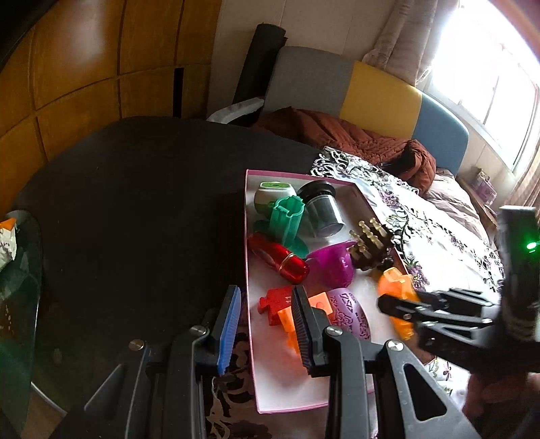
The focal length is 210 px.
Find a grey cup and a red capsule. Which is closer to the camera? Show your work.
Grey cup: pixel (321, 209), depth ~ 24.4 cm
Red capsule: pixel (280, 258), depth ~ 20.5 cm
Compare the depths: 20.5 < 24.4
Closer: red capsule
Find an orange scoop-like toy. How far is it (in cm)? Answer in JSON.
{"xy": [395, 287], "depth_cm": 16.1}
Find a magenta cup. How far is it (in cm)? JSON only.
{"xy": [332, 265], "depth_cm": 20.1}
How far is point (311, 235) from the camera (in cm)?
26.6
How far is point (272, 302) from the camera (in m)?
0.18
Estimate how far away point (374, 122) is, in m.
0.78
